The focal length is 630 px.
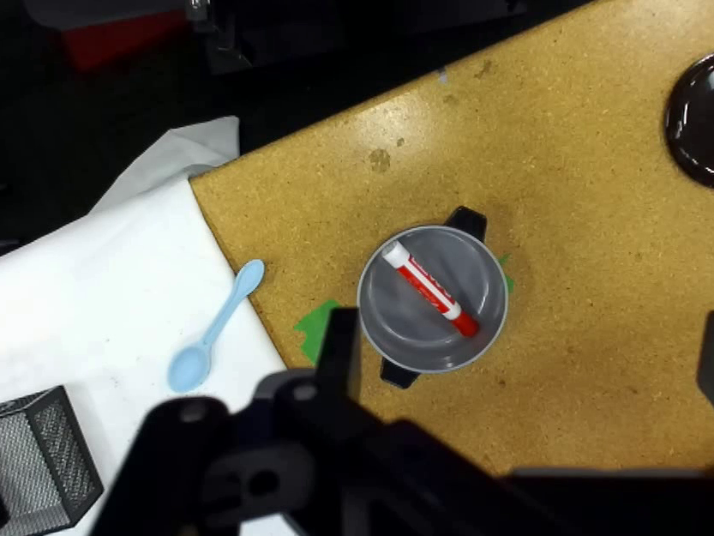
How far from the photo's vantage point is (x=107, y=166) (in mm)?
1334

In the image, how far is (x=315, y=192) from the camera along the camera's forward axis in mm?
560

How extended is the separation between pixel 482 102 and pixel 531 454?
0.33 meters

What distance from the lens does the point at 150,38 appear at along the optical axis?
124.8 centimetres

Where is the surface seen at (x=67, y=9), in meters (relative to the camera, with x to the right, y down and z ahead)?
(-0.235, -0.212, 0.535)

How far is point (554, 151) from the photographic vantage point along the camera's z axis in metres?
0.54

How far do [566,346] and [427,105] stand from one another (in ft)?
0.84

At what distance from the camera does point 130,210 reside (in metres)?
0.57

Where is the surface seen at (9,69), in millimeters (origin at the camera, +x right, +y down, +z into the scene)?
(-682, -393, 1309)

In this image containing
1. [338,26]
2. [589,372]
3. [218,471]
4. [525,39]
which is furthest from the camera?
[338,26]

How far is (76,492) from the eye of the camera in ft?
1.91

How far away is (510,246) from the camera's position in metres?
0.56

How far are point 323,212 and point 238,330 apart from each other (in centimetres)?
13.3

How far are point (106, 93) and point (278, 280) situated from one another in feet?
3.02

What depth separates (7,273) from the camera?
589 mm

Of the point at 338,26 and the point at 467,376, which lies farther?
the point at 338,26

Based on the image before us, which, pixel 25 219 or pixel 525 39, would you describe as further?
pixel 25 219
